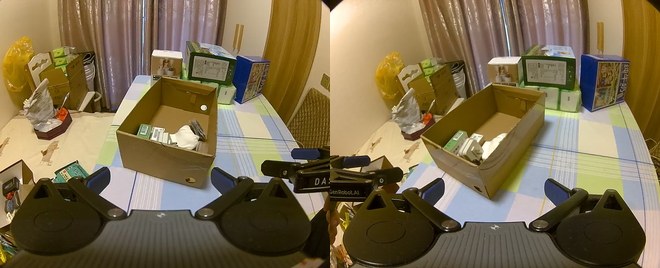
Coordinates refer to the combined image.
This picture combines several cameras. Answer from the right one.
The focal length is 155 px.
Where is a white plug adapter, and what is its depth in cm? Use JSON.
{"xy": [472, 152], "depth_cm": 41.8}
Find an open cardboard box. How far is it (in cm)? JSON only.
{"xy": [505, 163], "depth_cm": 36.0}
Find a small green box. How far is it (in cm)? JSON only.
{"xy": [456, 141], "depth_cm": 44.9}
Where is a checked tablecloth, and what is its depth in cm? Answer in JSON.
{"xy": [588, 161], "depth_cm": 39.0}
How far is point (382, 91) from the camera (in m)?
1.226
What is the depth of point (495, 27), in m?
1.252
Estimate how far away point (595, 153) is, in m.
0.404
